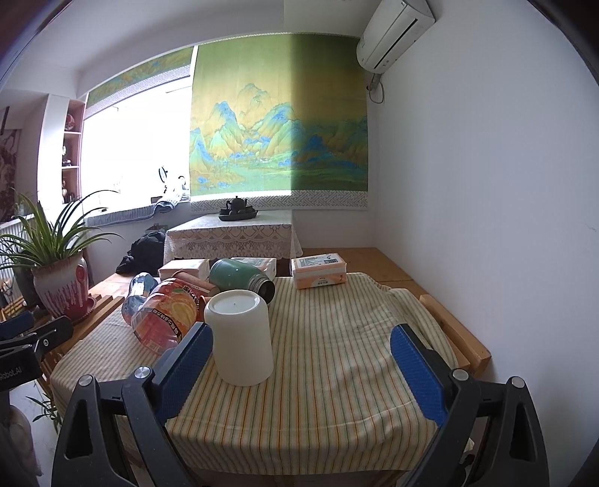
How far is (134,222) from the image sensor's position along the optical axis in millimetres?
1781

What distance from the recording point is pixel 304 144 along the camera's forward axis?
1.659m

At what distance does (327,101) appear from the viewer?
153.6 cm

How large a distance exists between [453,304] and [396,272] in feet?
1.735

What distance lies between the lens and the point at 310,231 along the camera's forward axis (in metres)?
1.893

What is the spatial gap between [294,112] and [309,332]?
69.60 inches

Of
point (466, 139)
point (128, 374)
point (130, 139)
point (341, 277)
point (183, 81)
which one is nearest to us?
point (128, 374)

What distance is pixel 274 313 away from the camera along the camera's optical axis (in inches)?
15.68

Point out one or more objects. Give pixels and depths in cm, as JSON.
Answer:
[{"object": "striped tablecloth", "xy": [337, 375], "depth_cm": 25.3}, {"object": "white cup", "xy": [242, 337], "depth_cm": 22.2}]

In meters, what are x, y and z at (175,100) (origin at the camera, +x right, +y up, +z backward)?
(-1.499, 1.898, -1.965)

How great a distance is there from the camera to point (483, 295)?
26.87 inches

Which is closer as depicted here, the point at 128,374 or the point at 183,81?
the point at 128,374

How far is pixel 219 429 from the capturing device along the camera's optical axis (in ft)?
0.578

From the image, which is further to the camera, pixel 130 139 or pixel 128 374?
pixel 130 139

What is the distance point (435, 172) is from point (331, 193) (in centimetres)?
93.3

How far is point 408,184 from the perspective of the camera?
127.4 cm

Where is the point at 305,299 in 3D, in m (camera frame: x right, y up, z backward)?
(0.010, -0.076, -0.451)

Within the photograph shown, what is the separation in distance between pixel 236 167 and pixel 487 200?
66.72 inches
